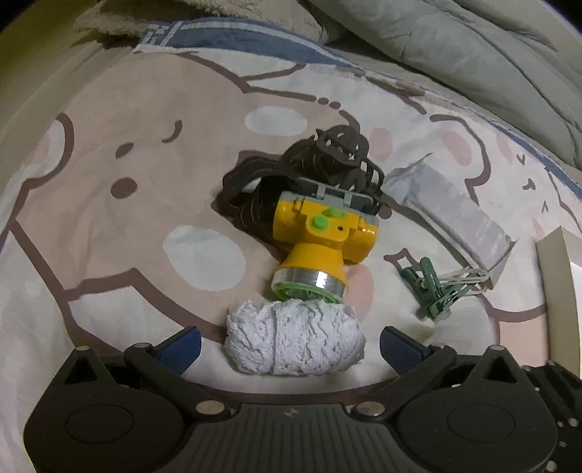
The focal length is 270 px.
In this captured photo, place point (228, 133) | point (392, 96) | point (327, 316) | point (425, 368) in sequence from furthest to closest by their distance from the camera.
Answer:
point (392, 96) > point (228, 133) > point (327, 316) > point (425, 368)

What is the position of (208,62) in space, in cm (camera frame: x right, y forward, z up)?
(-10.7, 27.0, 26.5)

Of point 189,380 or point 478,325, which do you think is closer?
point 189,380

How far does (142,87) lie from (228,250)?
0.247 m

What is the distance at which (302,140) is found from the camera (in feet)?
0.706

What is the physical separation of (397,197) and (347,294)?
4.21 inches

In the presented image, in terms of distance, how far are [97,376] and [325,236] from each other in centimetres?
14.2

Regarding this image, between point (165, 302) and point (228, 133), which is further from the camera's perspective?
point (228, 133)

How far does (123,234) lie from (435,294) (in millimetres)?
242

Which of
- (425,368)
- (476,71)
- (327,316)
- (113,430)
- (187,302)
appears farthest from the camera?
(476,71)

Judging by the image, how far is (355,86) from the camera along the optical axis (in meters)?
0.278

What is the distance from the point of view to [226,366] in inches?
6.46

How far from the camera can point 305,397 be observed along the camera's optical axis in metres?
0.163

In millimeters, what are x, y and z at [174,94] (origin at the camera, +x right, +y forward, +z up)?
(-132, 246, 196)

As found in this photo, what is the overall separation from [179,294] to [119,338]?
0.053 meters

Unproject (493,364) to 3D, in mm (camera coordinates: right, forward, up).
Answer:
(73, 73, -36)

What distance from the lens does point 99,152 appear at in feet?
0.657

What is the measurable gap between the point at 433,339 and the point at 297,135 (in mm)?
226

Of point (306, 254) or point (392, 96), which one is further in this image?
point (392, 96)

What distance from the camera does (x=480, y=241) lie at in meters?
0.208

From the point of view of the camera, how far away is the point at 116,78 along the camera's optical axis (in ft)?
0.753

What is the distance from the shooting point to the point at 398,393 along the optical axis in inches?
2.61

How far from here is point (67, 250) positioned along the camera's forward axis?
162 mm
